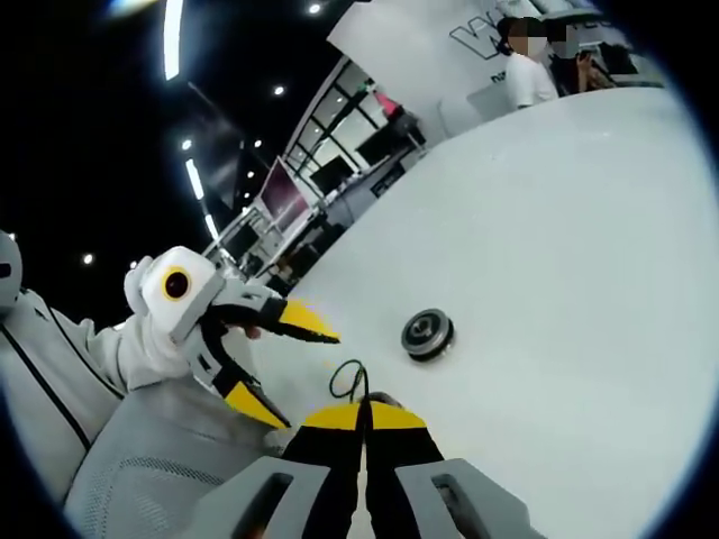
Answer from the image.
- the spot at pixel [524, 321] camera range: 5.3in.
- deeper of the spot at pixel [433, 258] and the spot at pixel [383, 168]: The spot at pixel [383, 168].
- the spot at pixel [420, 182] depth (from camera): 23.7in.
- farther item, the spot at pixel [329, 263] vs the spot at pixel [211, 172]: The spot at pixel [211, 172].
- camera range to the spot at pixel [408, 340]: 7.0in.
